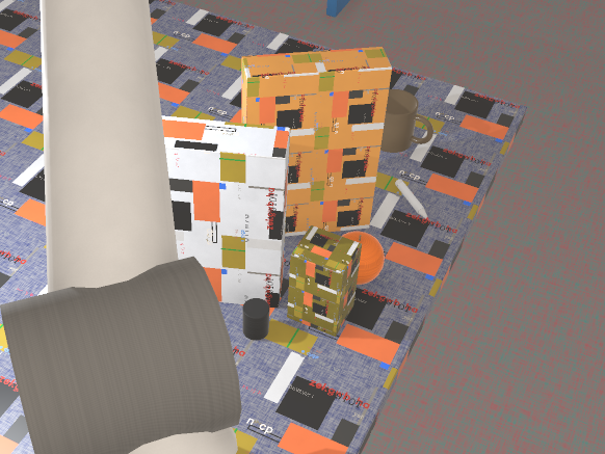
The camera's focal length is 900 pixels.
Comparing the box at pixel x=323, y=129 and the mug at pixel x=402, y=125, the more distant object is the mug.
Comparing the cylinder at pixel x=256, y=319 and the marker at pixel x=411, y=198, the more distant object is the marker.
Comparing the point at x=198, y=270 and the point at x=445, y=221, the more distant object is the point at x=445, y=221.
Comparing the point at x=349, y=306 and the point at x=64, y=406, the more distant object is the point at x=349, y=306.
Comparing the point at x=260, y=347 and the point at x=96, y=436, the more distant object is the point at x=260, y=347.
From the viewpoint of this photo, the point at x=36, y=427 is 42 centimeters away.
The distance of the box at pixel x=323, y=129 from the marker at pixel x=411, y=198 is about 26 centimeters.
